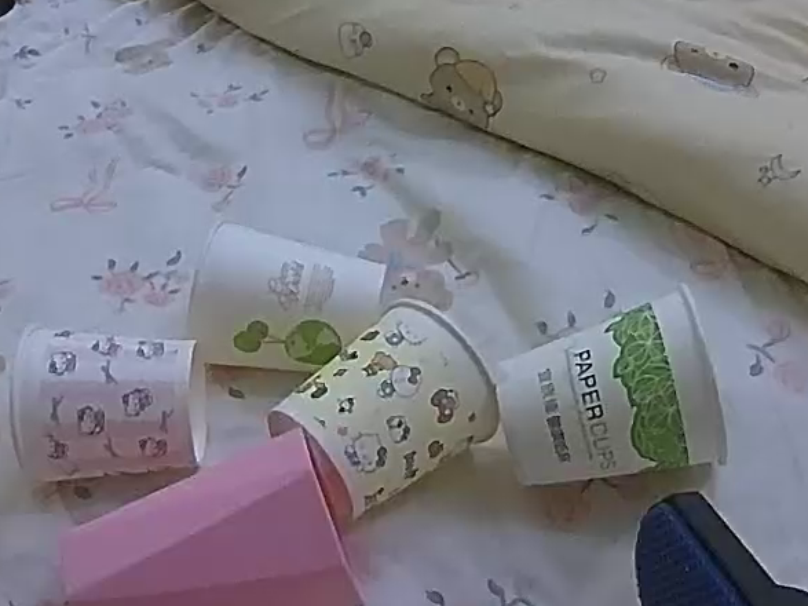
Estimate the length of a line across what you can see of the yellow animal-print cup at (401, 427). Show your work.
True span ≈ 5.8 cm
Edge pixels: (342, 350), (434, 470)
Span in the image = √((434 − 342)² + (470 − 350)²) = 151 px
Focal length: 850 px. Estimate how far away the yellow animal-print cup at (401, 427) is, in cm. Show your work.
Distance = focal length × true span / span in the image = 850 × 5.8 / 151 = 32.6 cm
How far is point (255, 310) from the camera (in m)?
0.369
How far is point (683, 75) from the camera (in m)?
0.435
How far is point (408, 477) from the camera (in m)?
0.313
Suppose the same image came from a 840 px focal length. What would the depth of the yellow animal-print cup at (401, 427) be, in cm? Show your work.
Distance = focal length × true span / span in the image = 840 × 5.8 / 151 = 32.3 cm
